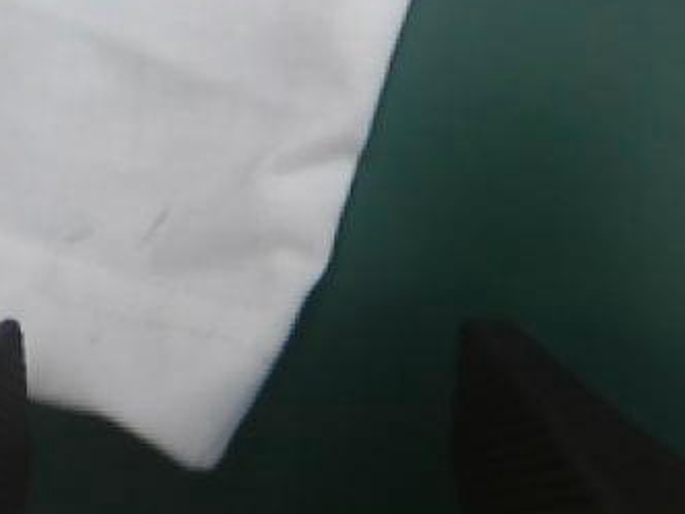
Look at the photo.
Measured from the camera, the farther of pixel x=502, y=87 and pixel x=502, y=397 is pixel x=502, y=87.
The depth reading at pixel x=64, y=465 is 0.159 m.
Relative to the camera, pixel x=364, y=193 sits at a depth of 0.149 m.
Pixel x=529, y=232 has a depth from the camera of 0.146 m.
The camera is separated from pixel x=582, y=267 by 0.145 m.
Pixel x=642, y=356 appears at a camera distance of 0.145 m.
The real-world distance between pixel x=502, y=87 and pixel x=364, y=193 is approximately 0.024 m.
